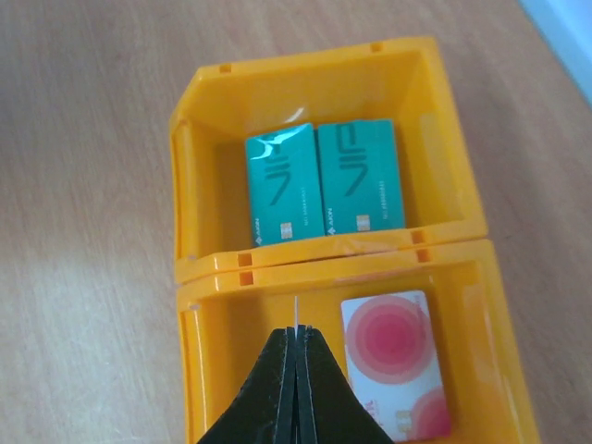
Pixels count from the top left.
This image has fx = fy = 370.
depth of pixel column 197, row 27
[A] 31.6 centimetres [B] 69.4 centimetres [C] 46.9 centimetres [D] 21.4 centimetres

A

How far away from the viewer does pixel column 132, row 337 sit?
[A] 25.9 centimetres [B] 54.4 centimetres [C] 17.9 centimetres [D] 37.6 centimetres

A

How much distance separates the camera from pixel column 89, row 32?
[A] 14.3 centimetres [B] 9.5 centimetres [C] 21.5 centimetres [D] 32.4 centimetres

D

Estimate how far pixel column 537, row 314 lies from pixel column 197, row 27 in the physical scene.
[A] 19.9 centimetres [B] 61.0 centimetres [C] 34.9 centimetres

C

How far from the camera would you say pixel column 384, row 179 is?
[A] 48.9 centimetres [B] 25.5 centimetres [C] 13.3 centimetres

B

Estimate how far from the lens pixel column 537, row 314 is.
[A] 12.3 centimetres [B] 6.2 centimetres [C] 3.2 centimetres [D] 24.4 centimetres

D

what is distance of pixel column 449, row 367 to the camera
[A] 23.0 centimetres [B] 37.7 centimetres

A

